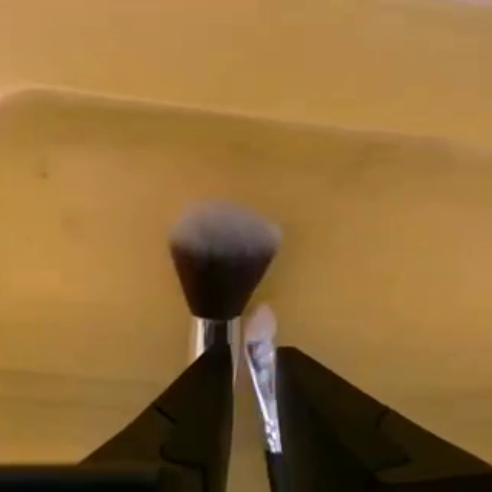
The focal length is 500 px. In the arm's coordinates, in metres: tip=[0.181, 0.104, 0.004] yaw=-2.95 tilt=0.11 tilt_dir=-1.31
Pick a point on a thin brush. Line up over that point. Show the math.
Thin brush: pixel (263, 369)
Going straight down, the gripper lands at: (251, 338)
Error right in the image ≈ 0.003 m
Error up in the image ≈ -0.008 m
Image right, in the arm's axes = (cos(yaw), sin(yaw)) = (cos(-2.95), sin(-2.95)) = (-0.982, -0.190)
Image up, in the arm's axes = (-sin(yaw), cos(yaw)) = (0.190, -0.982)
Move = error right · image right + error up · image up = 0.003 · (-0.982, -0.190) + (-0.008) · (0.190, -0.982) = (-0.004, 0.007) m
Goal = tip + move = (0.181, 0.104) + (-0.004, 0.007) = (0.177, 0.111) m
Length of the move = √((-0.004)² + 0.007²) = 0.008 m
Lined up before the move (within 0.02 m)? 0.008 < 0.02, so yes
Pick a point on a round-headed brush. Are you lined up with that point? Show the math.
Round-headed brush: pixel (220, 263)
Going straight down, the gripper lands at: (251, 338)
Error right in the image ≈ -0.008 m
Error up in the image ≈ 0.020 m
Image right, in the arm's axes = (cos(yaw), sin(yaw)) = (cos(-2.95), sin(-2.95)) = (-0.982, -0.190)
Image up, in the arm's axes = (-sin(yaw), cos(yaw)) = (0.190, -0.982)
Move = error right · image right + error up · image up = -0.008 · (-0.982, -0.190) + 0.020 · (0.190, -0.982) = (0.012, -0.018) m
Goal = tip + move = (0.181, 0.104) + (0.012, -0.018) = (0.193, 0.086) m
Length of the move = √(0.012² + (-0.018)²) = 0.022 m
Lined up (within 0.02 m)? 0.022 ≥ 0.02, so no
